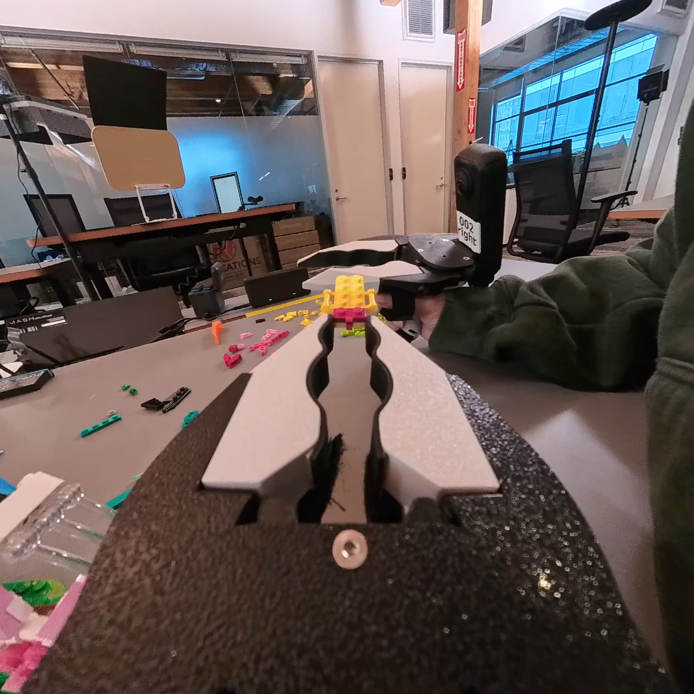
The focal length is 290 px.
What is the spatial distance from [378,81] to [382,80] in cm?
5.3

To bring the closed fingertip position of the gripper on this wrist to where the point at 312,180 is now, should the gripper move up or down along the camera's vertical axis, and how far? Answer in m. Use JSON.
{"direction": "up", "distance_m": 2.199}

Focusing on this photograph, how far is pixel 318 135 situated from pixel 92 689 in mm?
4588

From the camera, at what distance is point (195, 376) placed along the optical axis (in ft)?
1.154

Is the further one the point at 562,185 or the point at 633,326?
the point at 562,185

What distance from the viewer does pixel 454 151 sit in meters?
3.284

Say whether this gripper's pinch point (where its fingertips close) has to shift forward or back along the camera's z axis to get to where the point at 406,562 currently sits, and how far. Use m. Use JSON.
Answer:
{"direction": "back", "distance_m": 0.104}

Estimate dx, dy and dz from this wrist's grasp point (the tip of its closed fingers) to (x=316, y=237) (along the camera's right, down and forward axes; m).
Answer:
(-0.435, -1.548, 3.996)

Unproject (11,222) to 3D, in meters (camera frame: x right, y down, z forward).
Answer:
(-3.099, -1.153, 2.688)

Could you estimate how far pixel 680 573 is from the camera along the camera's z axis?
0.110 m

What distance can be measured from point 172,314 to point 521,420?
60.2 cm

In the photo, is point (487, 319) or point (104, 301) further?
point (104, 301)

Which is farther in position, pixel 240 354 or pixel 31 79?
pixel 31 79

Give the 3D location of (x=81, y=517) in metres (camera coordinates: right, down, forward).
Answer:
(-0.090, 0.057, 0.098)

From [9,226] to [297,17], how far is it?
11.791ft

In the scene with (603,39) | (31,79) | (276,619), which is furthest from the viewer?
(603,39)

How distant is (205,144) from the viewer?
3.195 m

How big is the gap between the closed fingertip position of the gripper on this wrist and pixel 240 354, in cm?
26.2

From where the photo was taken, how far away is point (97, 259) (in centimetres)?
139.5

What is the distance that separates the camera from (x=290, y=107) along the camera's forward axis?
3470mm

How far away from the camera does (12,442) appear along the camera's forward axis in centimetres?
27.8

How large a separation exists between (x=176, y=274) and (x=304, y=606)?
2.538 m

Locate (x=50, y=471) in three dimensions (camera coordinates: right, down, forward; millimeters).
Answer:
(-241, 101, 237)

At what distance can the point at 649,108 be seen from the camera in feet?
14.078

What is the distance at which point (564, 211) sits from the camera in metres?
1.760

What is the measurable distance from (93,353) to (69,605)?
0.586 meters

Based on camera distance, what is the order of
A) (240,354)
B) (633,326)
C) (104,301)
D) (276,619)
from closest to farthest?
(276,619)
(633,326)
(240,354)
(104,301)
